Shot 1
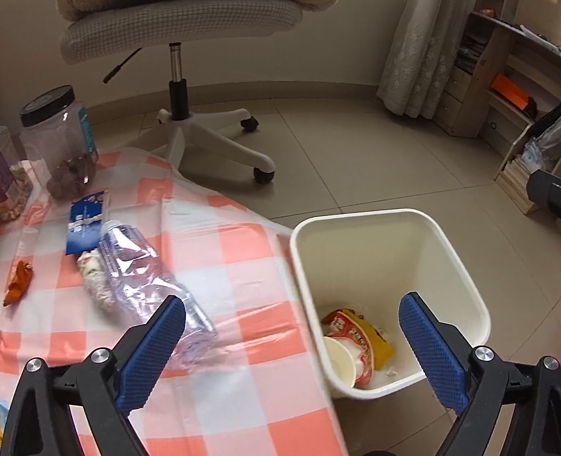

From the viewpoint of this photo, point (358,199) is 30.8 inches away.
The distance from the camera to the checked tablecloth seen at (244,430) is 7.2 inches.
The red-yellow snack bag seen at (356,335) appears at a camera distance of 16.8 inches.
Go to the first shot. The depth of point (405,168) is 36.4 inches.
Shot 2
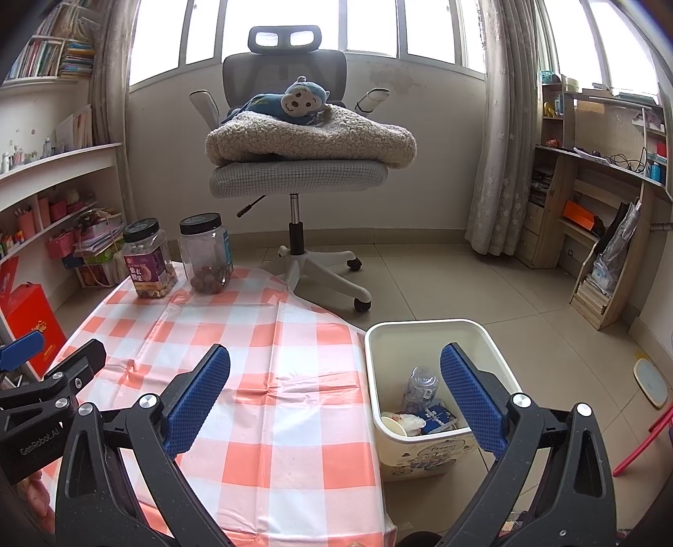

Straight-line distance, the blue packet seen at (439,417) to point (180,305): 22.7 inches.
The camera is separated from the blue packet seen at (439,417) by 17.0 inches.
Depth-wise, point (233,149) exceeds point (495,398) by 18.3 inches.
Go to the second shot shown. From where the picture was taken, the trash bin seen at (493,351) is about 14.3 inches away.
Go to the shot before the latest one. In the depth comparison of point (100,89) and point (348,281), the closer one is point (348,281).
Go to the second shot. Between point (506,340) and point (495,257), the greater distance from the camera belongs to point (495,257).
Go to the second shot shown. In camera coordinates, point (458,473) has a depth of 15.3 inches.
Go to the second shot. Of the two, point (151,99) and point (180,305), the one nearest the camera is point (180,305).
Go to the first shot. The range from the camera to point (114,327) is 9.0 inches.
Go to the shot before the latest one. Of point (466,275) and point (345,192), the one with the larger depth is point (345,192).
